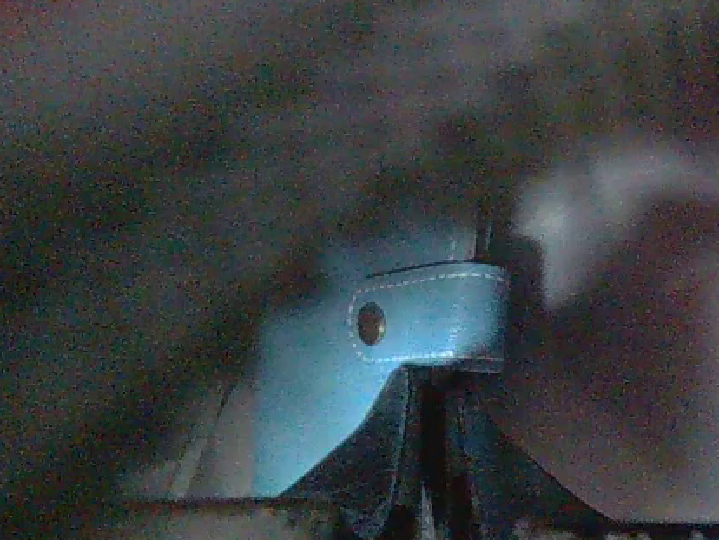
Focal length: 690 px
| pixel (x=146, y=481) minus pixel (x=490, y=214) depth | 2.6 cm |
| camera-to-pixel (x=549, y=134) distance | 15.7 cm |
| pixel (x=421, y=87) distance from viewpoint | 17.2 cm |
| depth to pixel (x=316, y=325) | 17.6 cm |
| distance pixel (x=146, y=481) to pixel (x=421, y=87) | 12.5 cm |
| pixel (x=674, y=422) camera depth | 13.4 cm |
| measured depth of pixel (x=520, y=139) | 16.0 cm |
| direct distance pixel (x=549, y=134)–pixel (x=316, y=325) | 7.4 cm |
